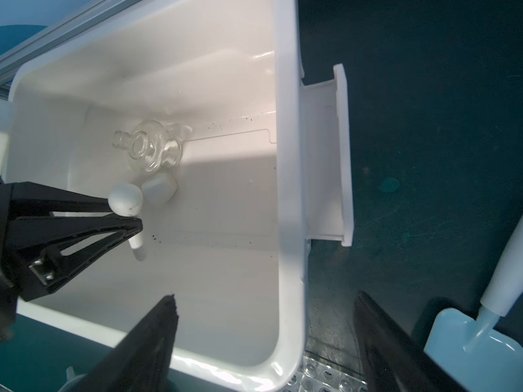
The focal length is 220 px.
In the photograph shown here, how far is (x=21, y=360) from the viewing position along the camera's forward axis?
52.8 cm

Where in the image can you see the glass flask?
(150,149)

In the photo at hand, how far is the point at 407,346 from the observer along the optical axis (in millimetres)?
68

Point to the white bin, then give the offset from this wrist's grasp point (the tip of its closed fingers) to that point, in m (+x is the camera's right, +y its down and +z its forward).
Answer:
(286, 170), offset (0.015, -0.056, 0.016)

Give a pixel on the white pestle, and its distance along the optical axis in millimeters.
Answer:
(125, 200), 180 millimeters

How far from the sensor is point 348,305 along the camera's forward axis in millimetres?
262

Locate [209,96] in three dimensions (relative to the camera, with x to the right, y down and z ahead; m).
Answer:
(-0.065, -0.116, 0.263)

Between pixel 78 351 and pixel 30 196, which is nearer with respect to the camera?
pixel 30 196

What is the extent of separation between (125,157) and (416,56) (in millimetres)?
405

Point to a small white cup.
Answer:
(158, 190)

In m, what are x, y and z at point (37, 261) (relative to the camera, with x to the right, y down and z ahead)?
(-0.150, 0.041, 0.149)

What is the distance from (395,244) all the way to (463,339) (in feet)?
0.305

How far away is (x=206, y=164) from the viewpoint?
1.114 feet

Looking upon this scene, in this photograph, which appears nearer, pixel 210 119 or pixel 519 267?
pixel 519 267

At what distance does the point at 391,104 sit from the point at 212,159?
0.245 m

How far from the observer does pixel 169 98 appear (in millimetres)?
267

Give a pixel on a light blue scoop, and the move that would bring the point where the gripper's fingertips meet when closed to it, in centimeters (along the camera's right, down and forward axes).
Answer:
[487,322], offset (20.7, 6.4, 11.1)

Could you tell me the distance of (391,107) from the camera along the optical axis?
245mm

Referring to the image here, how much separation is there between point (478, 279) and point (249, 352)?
23.3 centimetres

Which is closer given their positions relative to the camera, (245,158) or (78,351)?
(245,158)

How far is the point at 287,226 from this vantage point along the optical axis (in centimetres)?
11.3

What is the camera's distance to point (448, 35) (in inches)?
8.85
